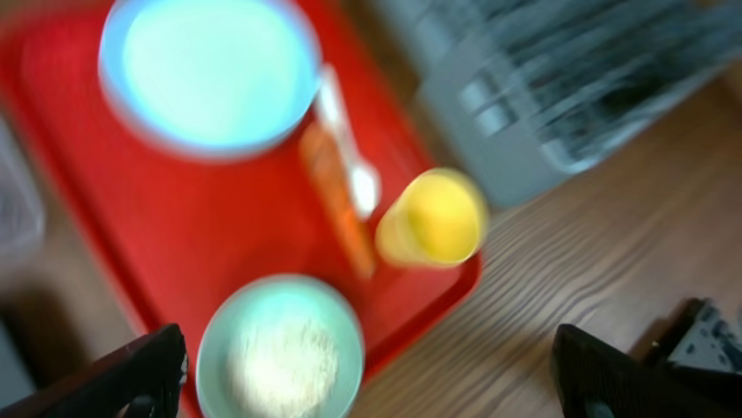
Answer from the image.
Question: In an unaltered print of this photo, which half, left or right, should you tell a friend to check for the part of the red tray @ <197, 226>?
Answer: Left

Question: The red tray @ <197, 226> would end up on which side, right or left, if the picture were turned through 180°?
Answer: Right

